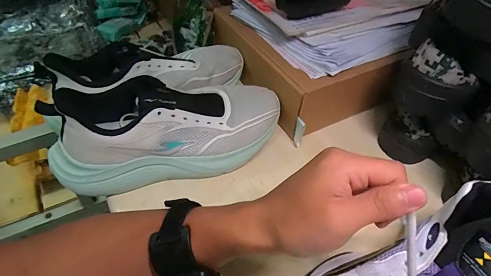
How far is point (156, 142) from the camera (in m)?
0.33
